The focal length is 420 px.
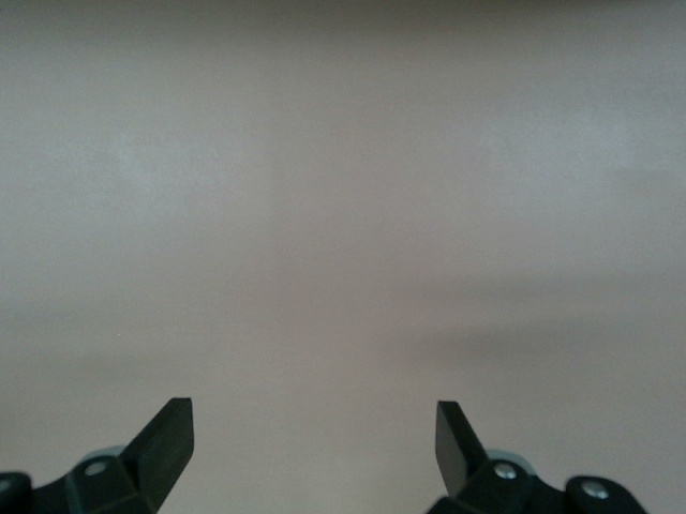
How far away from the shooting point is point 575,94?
1.779 feet

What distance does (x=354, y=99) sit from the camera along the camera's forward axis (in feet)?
1.763

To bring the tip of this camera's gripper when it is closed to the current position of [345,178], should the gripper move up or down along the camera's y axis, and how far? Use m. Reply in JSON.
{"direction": "up", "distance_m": 0.166}

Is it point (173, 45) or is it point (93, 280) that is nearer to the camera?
point (173, 45)

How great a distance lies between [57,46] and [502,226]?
0.622m

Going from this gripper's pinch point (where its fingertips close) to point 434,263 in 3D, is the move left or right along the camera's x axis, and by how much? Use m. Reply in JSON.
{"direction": "right", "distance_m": 0.132}

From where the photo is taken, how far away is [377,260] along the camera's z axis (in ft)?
1.851

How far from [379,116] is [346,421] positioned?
0.425 meters

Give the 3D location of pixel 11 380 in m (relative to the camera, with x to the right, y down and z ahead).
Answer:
(-0.467, 0.171, 0.574)

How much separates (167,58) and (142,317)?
13.54 inches

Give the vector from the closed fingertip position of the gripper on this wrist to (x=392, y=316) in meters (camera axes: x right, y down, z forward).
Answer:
(0.076, 0.020, 0.411)

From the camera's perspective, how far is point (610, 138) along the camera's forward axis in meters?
0.550

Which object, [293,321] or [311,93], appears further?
[293,321]

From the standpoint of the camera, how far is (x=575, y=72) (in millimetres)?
539

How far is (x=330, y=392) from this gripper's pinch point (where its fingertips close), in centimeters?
44.2

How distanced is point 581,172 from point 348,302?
360mm

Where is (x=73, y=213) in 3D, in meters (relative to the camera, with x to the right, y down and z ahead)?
(-0.363, -0.060, 0.547)

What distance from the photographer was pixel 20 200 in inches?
21.40

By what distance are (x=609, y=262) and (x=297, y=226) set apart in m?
0.433

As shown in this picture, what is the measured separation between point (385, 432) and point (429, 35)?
1.781 feet

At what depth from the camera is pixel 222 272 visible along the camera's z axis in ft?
1.844

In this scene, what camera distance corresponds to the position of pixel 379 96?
1.764 feet

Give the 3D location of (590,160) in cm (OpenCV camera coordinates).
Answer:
(32.9, -13.3, 55.3)

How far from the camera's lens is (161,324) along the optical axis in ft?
1.865
